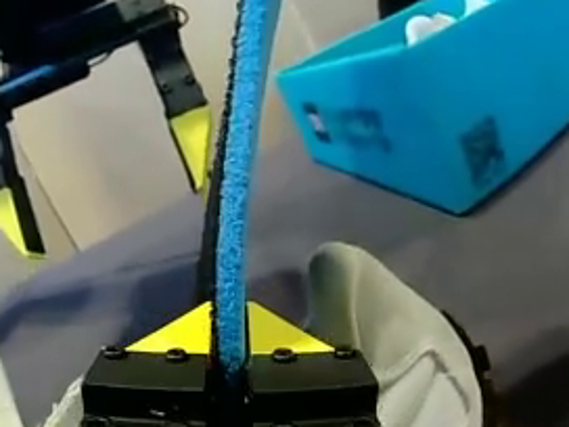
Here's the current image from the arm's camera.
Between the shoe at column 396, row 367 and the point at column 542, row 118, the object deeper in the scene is the point at column 542, row 118.
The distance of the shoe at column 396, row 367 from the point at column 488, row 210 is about 25 centimeters.
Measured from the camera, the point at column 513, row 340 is 21 centimeters away.
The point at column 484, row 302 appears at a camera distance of 24 centimeters.
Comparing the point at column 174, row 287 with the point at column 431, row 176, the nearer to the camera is the point at column 431, row 176.
